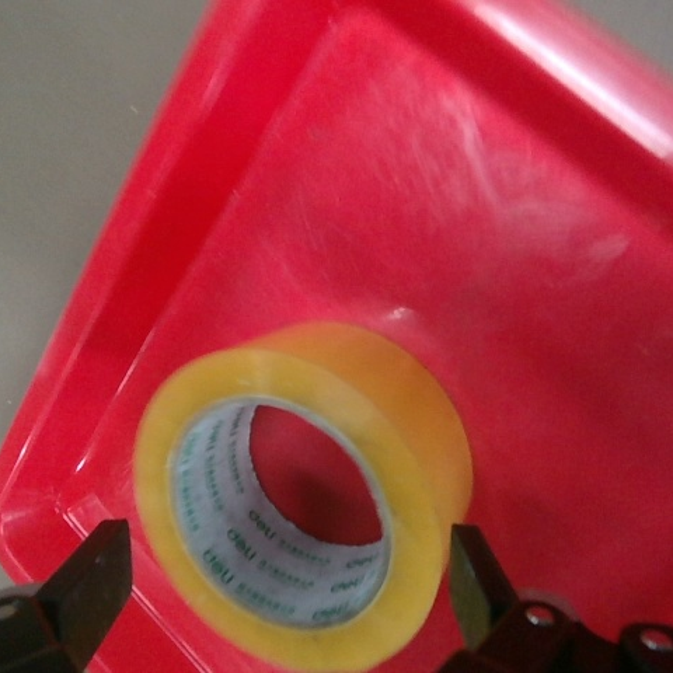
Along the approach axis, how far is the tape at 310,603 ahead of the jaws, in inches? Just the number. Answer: 0.9
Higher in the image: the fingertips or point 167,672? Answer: the fingertips
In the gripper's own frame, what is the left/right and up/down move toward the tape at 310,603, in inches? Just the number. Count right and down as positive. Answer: (0.1, 1.5)
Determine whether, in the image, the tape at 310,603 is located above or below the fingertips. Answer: below
